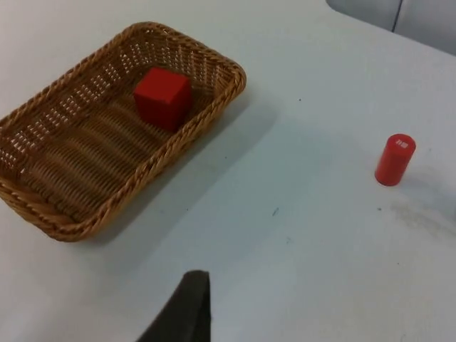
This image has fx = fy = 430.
Which side should I shove the basket at pixel (80, 153) from, left or right, so it slides out of the frame across the more distant side edge?
Answer:
left
Could the gripper sweep through the whole left half of the photo and hit the part of the basket at pixel (80, 153)?
Answer:
yes
